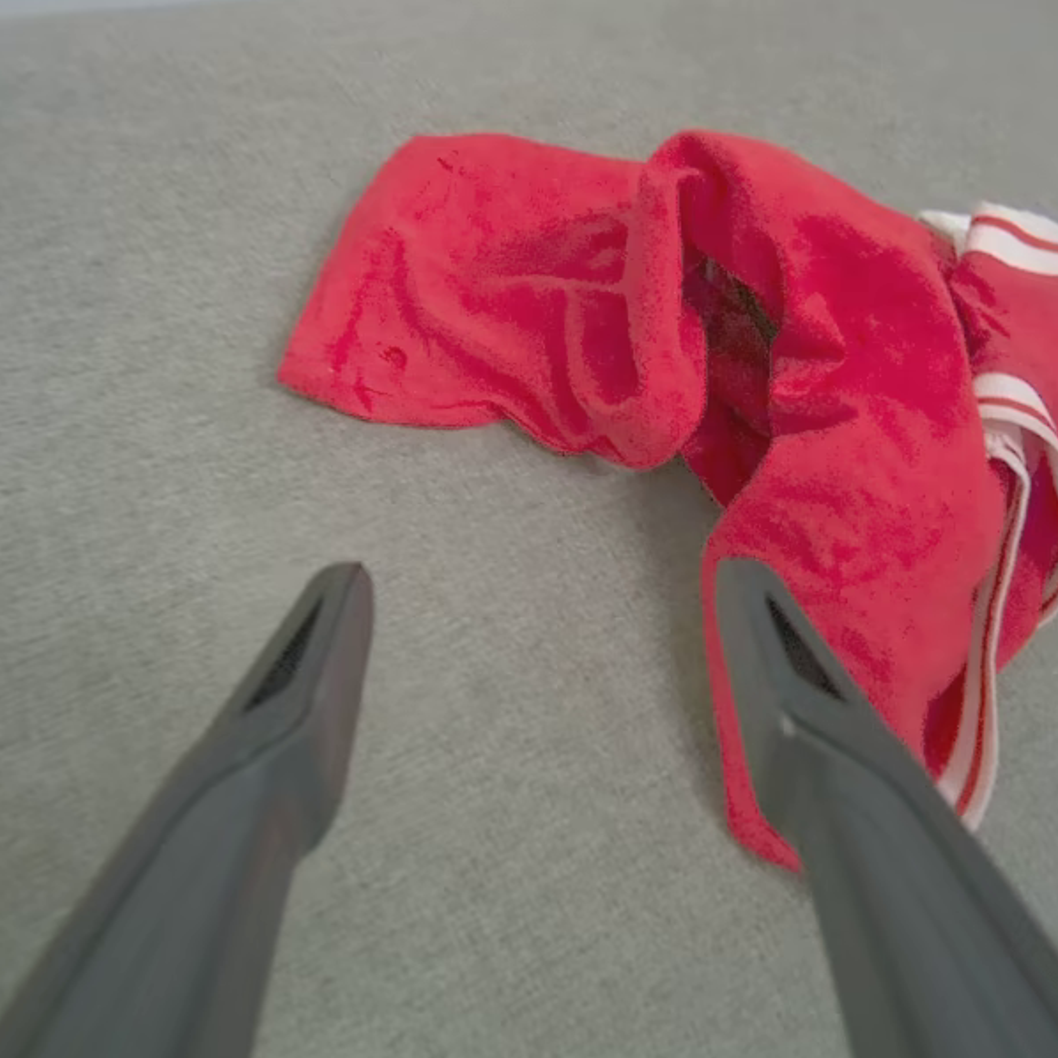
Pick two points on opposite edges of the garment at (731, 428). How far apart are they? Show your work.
Physical size ~ 24.6 cm
Endpoints: (355, 208), (1051, 616)
Size in pixels = sqrt((1051 - 355)**2 + (616 - 208)**2) = 807 px
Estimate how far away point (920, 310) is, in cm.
22.9
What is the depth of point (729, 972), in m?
0.22
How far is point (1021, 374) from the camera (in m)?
0.25
